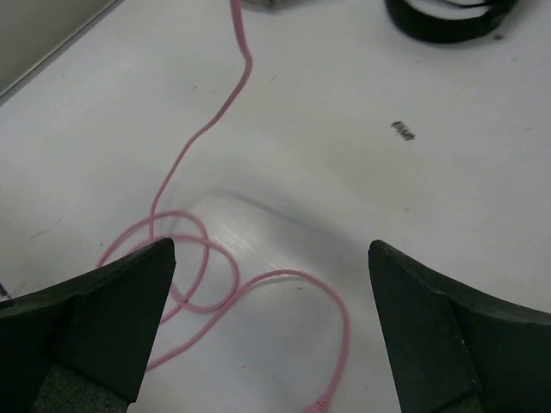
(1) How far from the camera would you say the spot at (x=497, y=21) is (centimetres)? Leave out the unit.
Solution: 36
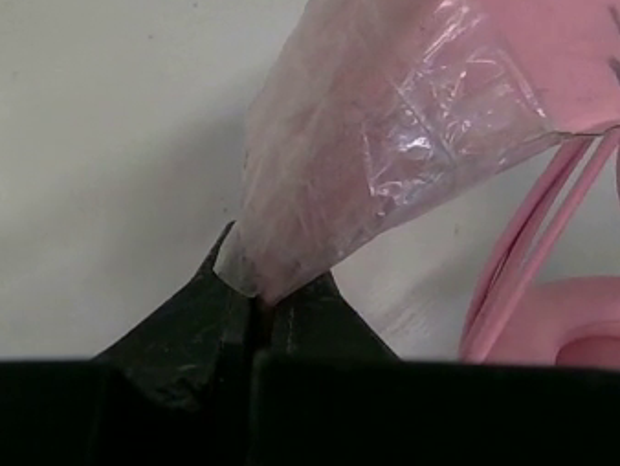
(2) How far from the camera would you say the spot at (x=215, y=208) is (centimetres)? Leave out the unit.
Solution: 29
